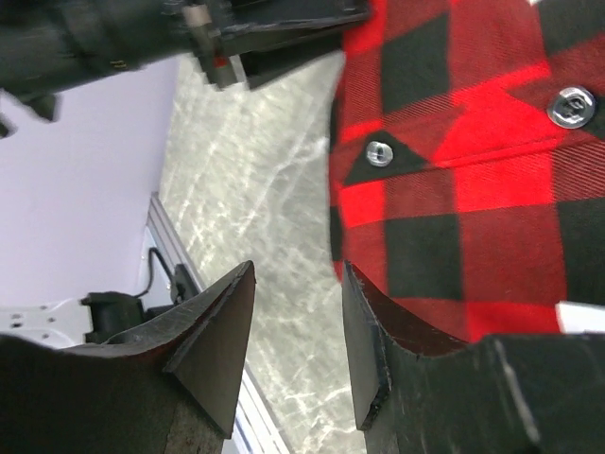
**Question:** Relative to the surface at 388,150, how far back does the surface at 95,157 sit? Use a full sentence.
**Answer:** From the viewpoint, the surface at 95,157 is farther than the surface at 388,150 by approximately 0.434m.

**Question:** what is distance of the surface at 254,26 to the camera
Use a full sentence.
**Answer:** The picture puts the surface at 254,26 at a depth of 0.186m.

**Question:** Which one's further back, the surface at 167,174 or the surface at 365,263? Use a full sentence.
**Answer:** Of the pair the surface at 167,174 and the surface at 365,263, the one farther out is the surface at 167,174.

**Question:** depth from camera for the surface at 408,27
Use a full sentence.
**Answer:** The distance between the camera and the surface at 408,27 comes out to 0.172m.

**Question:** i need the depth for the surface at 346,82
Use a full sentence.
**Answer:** The camera is separated from the surface at 346,82 by 0.206m.

